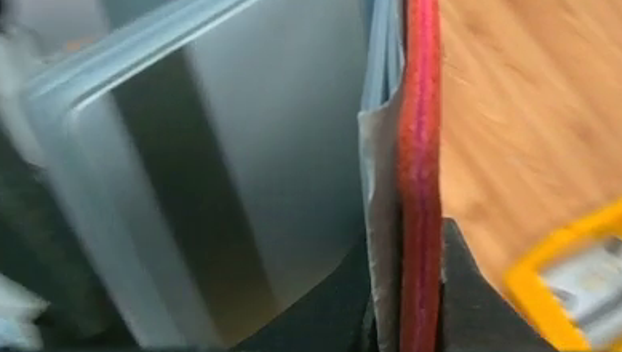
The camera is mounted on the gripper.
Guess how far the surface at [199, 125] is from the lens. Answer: 0.103 m
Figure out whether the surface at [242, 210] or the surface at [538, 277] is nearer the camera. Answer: the surface at [242, 210]
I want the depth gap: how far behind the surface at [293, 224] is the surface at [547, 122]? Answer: 0.618 m
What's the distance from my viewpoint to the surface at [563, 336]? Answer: 0.565 m
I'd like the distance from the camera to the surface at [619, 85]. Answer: 0.785 m
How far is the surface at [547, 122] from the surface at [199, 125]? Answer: 0.697 m
